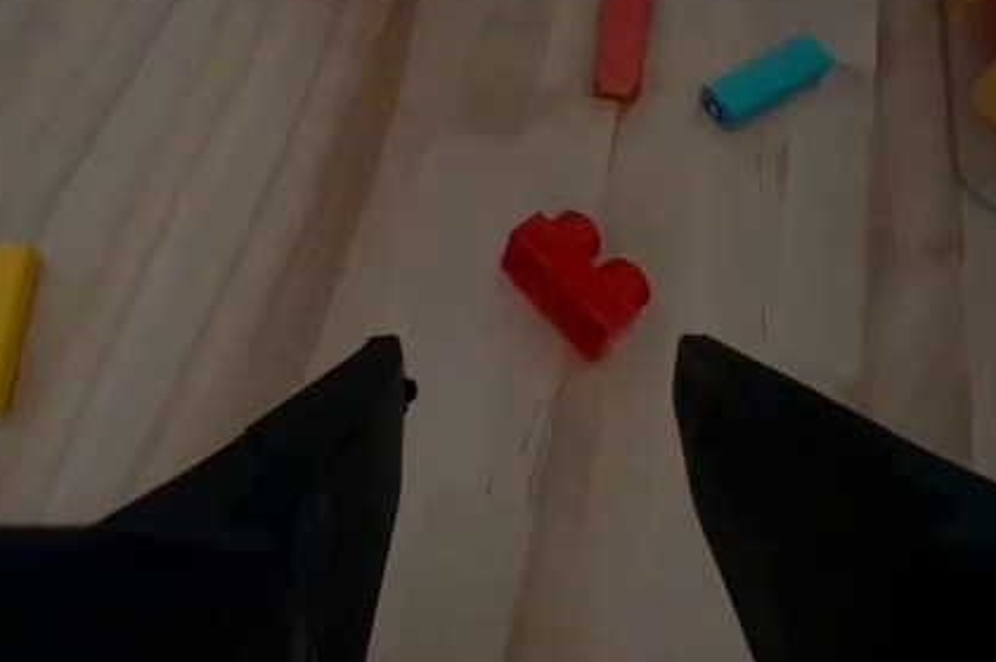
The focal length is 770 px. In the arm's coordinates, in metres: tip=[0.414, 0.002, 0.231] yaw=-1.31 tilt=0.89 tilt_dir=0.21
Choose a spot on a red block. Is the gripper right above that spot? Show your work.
Red block: at (587, 296)
Where the gripper would land: (473, 586)
Error right in the image ≈ 0.046 m
Error up in the image ≈ 0.110 m
Image right, in the arm's axes = (cos(yaw), sin(yaw)) = (cos(-1.31), sin(-1.31)) = (0.258, -0.966)
Image up, in the arm's axes = (-sin(yaw), cos(yaw)) = (0.966, 0.258)
Move = error right · image right + error up · image up = 0.046 · (0.258, -0.966) + 0.110 · (0.966, 0.258) = (0.118, -0.016) m
Goal = tip + move = (0.414, 0.002) + (0.118, -0.016) = (0.532, -0.014) m
Length of the move = √(0.118² + (-0.016)²) = 0.119 m
Lined up (within 0.02 m)? 0.119 ≥ 0.02, so no
